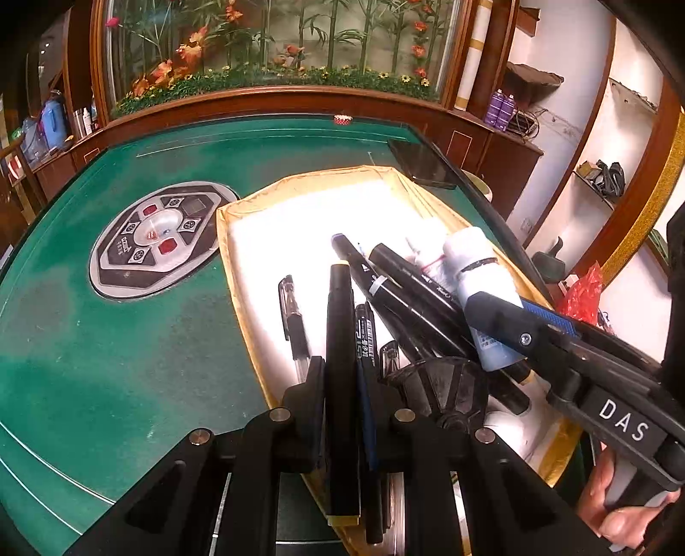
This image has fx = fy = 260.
<question>Would you say the yellow-rimmed box at (240, 240) is behind the white labelled bottle at (475, 274), depth-wise, from the camera's view?
Options: No | Yes</question>
<answer>Yes</answer>
<question>How long would a straight line from the spot at pixel (329, 155) to the spot at pixel (124, 229) be?
Options: 30.2 cm | 16.5 cm</question>
<answer>30.2 cm</answer>
<question>If I'm looking through this camera, how far away is the thin barcoded pen at (366, 338)?
Options: 9.7 cm | 6.2 cm | 24.0 cm | 15.3 cm</question>
<answer>15.3 cm</answer>
<question>Which object, the spot at pixel (124, 229) or the dark phone at (422, 165), has more distance to the camera?
Options: the spot at pixel (124, 229) | the dark phone at (422, 165)</question>
<answer>the dark phone at (422, 165)</answer>
<question>What's the depth to the spot at pixel (216, 273)?
Options: 19.9 cm | 9.9 cm</question>
<answer>19.9 cm</answer>
